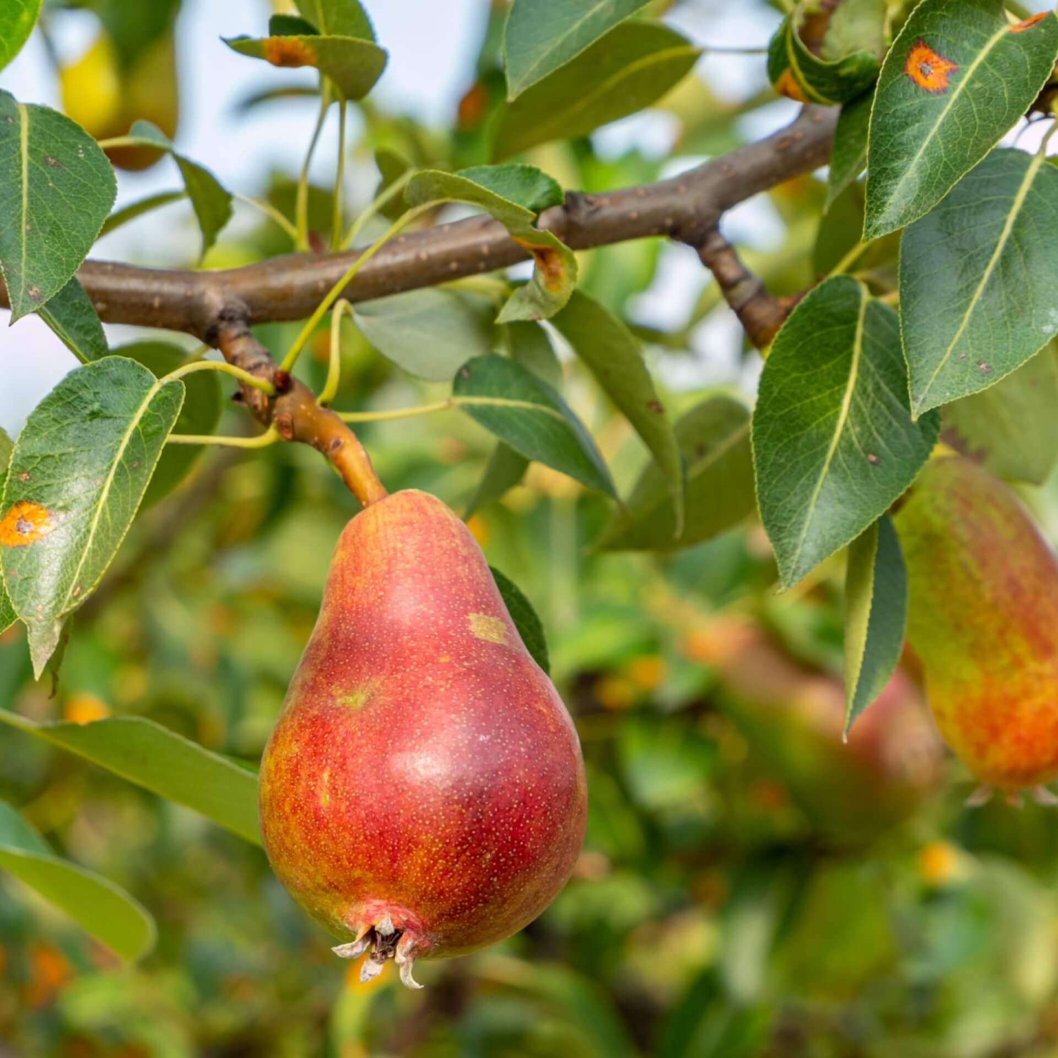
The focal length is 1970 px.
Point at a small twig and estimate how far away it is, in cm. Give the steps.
Pixel: (295, 408)
Edges: (217, 323), (382, 498)
Size in pixels = √((382 - 217)² + (498 - 323)²) = 241 px
Actual size ≈ 5.2 cm
Depth = focal length × actual size / size in pixels = 1970 × 5.2 / 241 = 42.5 cm
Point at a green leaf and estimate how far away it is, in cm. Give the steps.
Pixel: (833, 426)
Edges: (794, 583), (854, 280)
Size in pixels = √((854 - 794)² + (583 - 280)²) = 309 px
Actual size ≈ 6.8 cm
Depth = focal length × actual size / size in pixels = 1970 × 6.8 / 309 = 43.4 cm
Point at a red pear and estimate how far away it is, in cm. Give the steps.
Pixel: (421, 752)
Edges: (409, 490), (413, 985)
Size in pixels = √((413 - 409)² + (985 - 490)²) = 495 px
Actual size ≈ 9.4 cm
Depth = focal length × actual size / size in pixels = 1970 × 9.4 / 495 = 37.4 cm
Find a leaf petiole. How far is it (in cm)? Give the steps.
Pixel: (346, 282)
Edges: (280, 365), (424, 202)
Size in pixels = √((424 - 280)² + (365 - 202)²) = 217 px
Actual size ≈ 4.7 cm
Depth = focal length × actual size / size in pixels = 1970 × 4.7 / 217 = 42.7 cm
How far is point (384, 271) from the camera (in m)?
0.49
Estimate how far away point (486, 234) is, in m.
0.49
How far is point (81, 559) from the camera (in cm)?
37.4
